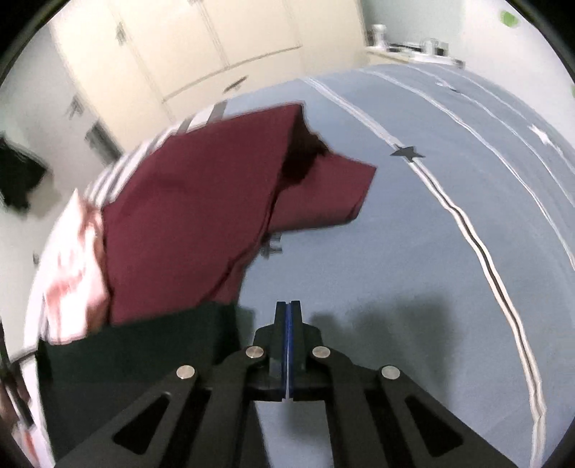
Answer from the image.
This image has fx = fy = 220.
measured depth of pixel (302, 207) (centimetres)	21.2
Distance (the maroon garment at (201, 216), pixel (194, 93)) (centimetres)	112.0
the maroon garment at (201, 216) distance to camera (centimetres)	20.1
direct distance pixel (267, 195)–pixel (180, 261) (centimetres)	10.5
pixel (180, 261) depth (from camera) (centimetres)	18.7
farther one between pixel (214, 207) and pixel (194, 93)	pixel (194, 93)
